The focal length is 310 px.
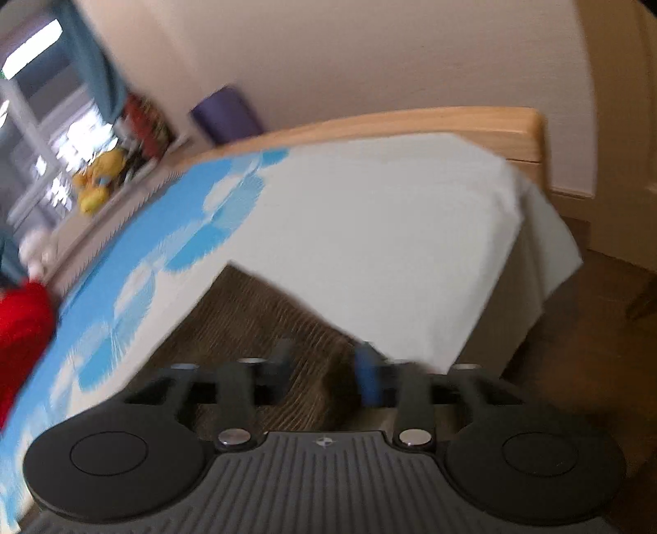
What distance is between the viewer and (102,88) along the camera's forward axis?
4.309ft

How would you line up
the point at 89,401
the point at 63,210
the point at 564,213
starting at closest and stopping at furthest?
1. the point at 89,401
2. the point at 564,213
3. the point at 63,210

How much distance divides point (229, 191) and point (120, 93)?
5.524 ft

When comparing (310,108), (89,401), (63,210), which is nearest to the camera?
(89,401)

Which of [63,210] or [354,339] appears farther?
[63,210]

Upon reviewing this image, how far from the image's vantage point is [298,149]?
1.804 ft

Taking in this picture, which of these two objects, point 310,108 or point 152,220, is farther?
point 310,108

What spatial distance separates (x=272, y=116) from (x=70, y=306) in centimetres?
110.4

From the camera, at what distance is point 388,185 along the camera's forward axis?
33.8cm

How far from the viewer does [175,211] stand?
2.531ft

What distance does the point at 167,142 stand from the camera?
1280 mm

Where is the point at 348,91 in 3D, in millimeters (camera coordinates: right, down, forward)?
(74, -595, 863)

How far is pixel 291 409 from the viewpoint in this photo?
195 mm

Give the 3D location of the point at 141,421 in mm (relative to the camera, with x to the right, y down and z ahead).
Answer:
(-41, 33, 55)

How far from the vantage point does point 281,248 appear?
0.360m

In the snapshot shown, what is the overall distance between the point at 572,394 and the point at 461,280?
503mm

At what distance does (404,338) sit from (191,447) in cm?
17.5

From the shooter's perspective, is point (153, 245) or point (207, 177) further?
point (207, 177)

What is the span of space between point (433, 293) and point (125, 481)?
0.217m

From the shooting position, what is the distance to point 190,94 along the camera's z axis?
126.3 centimetres

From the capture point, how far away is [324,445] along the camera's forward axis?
0.180 ft

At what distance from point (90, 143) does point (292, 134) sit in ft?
6.789

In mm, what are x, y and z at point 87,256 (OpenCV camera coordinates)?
(-1129, -100, 1149)
